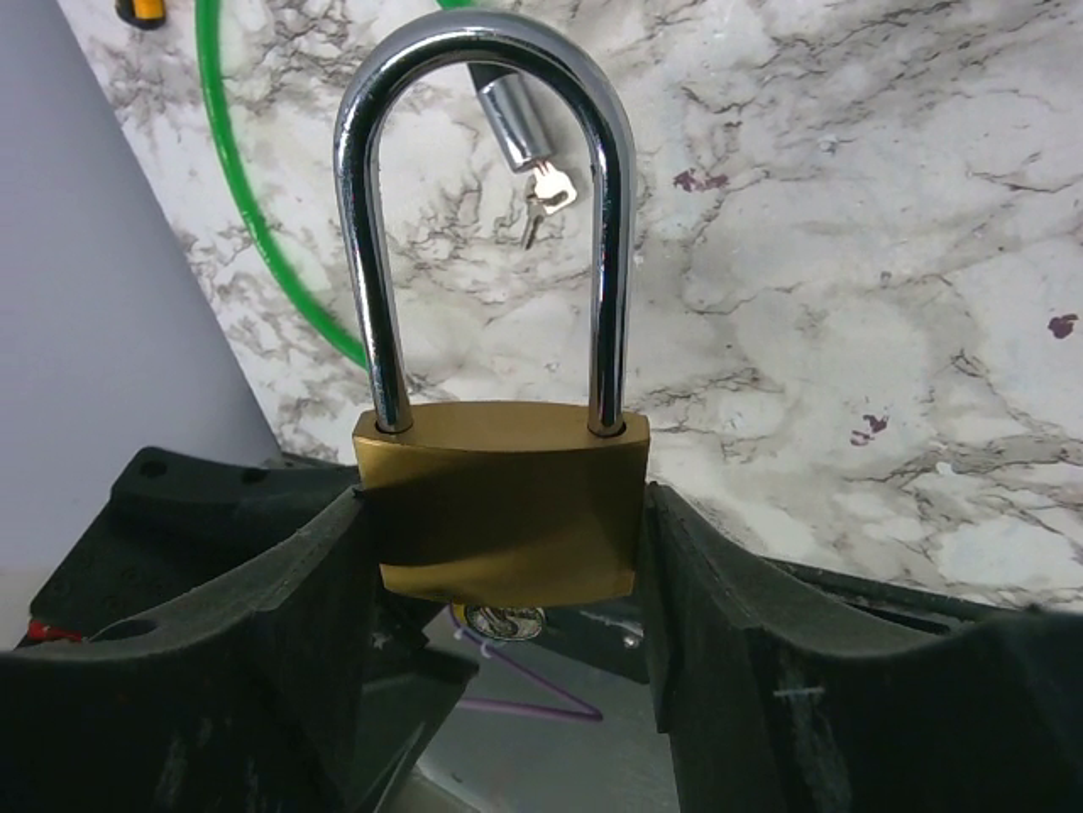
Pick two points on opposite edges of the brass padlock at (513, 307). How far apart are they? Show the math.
Physical size ≈ 4.6 cm
Endpoints: (361, 316), (627, 301)
Size in the image = √((627 − 361)² + (316 − 301)²) = 266 px
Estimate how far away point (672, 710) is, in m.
0.110
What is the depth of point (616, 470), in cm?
12.8
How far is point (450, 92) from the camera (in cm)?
33.9
